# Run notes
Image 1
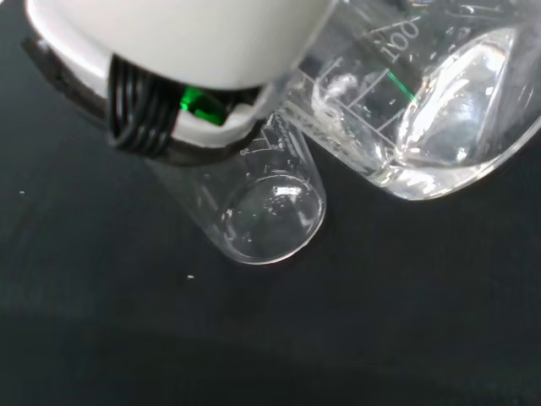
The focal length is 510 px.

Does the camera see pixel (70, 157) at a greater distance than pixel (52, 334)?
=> Yes.
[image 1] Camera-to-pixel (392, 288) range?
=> Around 9.1 inches.
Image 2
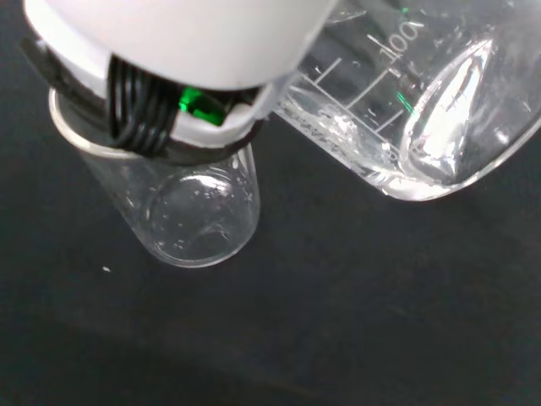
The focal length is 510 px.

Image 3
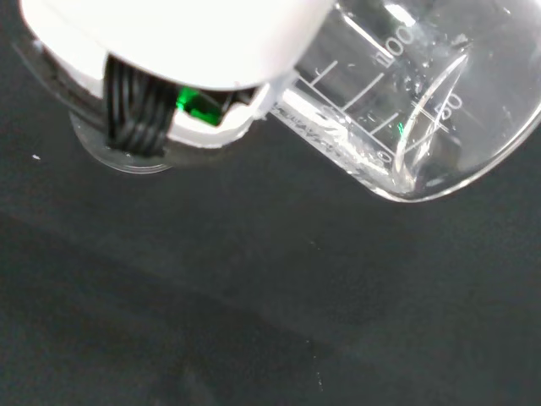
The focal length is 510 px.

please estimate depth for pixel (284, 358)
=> Around 9.9 inches.
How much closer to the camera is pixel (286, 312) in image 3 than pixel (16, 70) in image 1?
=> 7.9 inches.
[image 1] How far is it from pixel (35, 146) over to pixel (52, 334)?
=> Around 6.4 inches.
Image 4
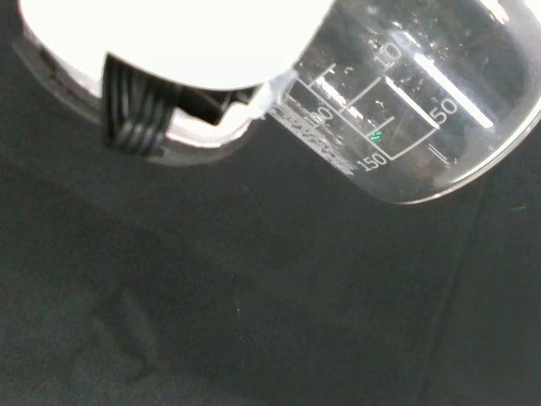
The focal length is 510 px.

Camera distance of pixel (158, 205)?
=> Around 10.7 inches.
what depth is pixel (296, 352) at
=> Around 12.3 inches.
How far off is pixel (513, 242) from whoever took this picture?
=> Around 16.3 inches.
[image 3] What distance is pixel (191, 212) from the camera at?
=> Around 10.2 inches.
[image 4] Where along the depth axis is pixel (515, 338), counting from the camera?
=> Around 16.2 inches.
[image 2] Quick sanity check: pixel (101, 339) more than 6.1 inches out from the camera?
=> Yes.
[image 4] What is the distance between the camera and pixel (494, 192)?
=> Around 15.9 inches.
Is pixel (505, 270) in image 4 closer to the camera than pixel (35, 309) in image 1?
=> No.
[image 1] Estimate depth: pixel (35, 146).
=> Around 15.1 inches.
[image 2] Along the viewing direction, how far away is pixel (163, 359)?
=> Around 9.0 inches.
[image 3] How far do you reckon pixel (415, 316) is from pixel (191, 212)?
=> Around 5.2 inches.
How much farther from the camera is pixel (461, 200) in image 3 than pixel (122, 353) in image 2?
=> 2.9 inches.
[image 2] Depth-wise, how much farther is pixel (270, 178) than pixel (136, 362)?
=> Around 1.7 inches.
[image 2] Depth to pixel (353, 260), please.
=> Around 9.8 inches.
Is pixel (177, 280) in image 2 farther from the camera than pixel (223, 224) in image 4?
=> No.
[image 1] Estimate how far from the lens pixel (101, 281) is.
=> Around 11.3 inches.
